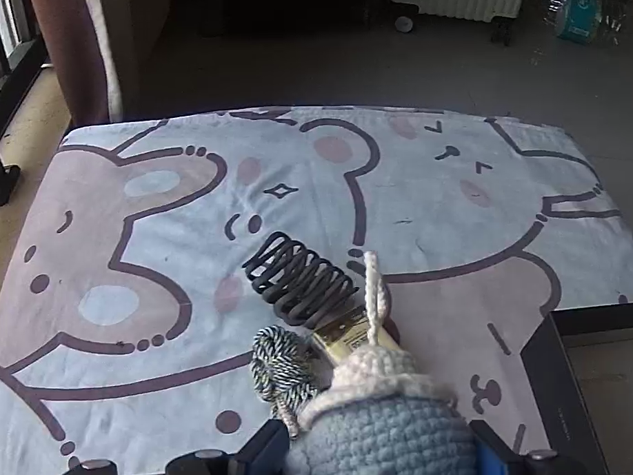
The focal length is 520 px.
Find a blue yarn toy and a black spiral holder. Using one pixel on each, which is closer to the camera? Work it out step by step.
Blue yarn toy: at (383, 458), depth ~ 11.7 cm
Black spiral holder: at (287, 274), depth ~ 43.8 cm
Compare the depths: 11.7 < 43.8
Answer: blue yarn toy
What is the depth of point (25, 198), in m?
0.595
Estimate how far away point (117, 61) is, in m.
0.563
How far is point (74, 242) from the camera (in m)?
0.487
